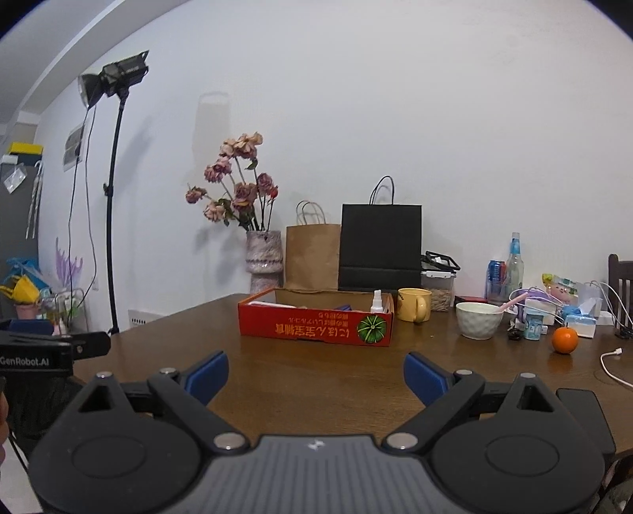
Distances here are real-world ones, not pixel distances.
distance the spot at pixel (108, 74) to the spot at pixel (175, 63)	54.6 cm
camera depth of the spot at pixel (357, 289)	91.2 cm
measured depth of the spot at pixel (305, 106)	98.4 cm
the spot at pixel (108, 234) distance from viewpoint	92.9 cm
the spot at pixel (404, 457) vs the spot at pixel (175, 63) nearer	The spot at pixel (404, 457)
distance camera to the spot at pixel (108, 74)	72.0 cm
